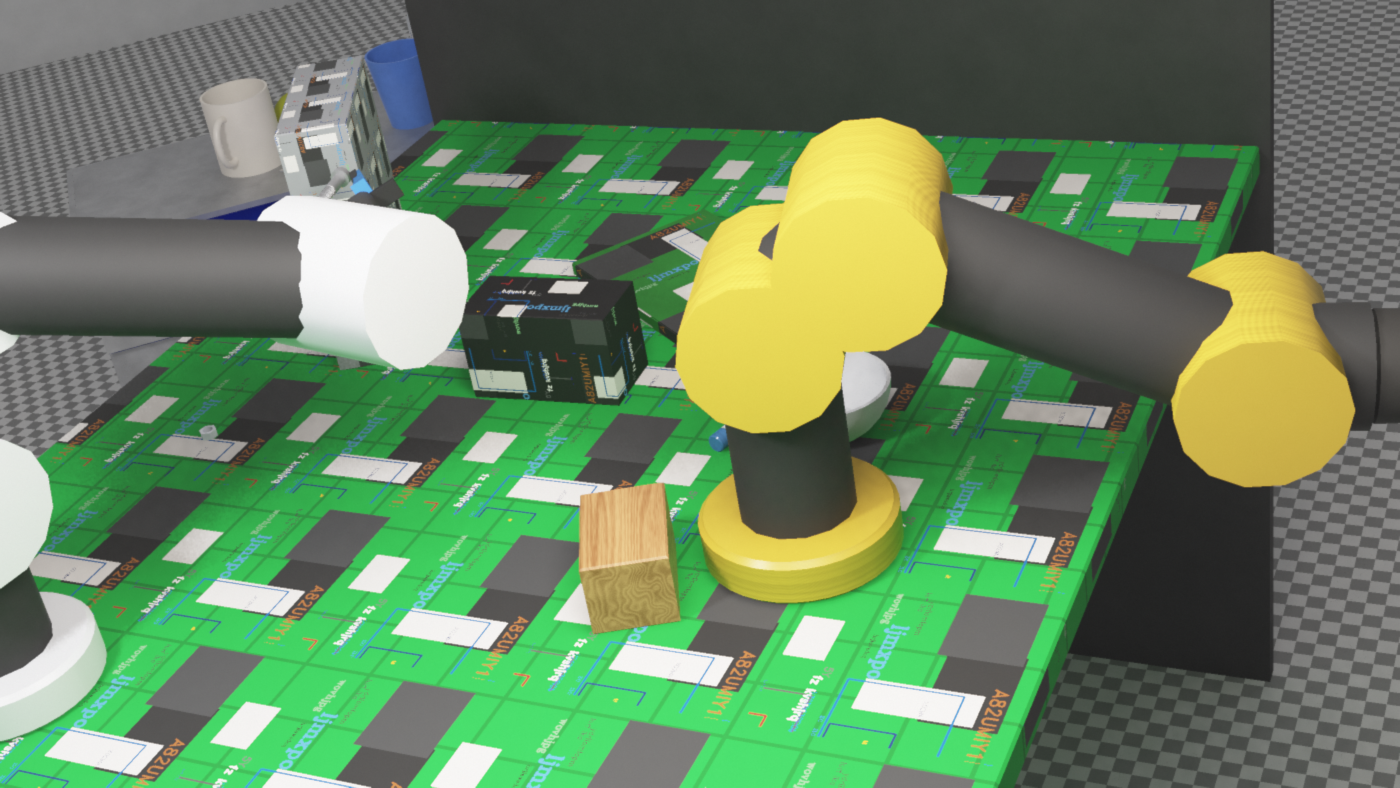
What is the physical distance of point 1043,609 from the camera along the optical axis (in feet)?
4.150

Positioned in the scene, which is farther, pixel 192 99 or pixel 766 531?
pixel 192 99

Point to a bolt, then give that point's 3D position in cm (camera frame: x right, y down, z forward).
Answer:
(336, 182), at (-29.1, -16.9, 154.9)

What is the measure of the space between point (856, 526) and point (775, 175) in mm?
667

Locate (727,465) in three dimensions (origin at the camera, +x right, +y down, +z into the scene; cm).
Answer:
(2.1, 5.4, 147.0)

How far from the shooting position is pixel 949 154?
6.198 ft

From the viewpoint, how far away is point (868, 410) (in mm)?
1435

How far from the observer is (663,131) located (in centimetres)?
204.6

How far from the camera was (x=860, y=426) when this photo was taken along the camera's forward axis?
1440 mm

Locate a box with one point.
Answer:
(553,339)

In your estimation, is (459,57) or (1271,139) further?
(459,57)

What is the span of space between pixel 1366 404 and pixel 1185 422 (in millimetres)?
112

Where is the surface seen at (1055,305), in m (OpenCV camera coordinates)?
(0.220, -0.055, 1.199)

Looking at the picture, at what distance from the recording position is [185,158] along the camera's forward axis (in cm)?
272.2

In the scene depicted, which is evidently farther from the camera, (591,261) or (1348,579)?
(1348,579)

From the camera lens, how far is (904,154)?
121.6cm

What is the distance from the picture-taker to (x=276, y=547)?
1.467 meters

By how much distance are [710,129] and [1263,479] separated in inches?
36.94

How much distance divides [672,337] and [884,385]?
0.239 metres
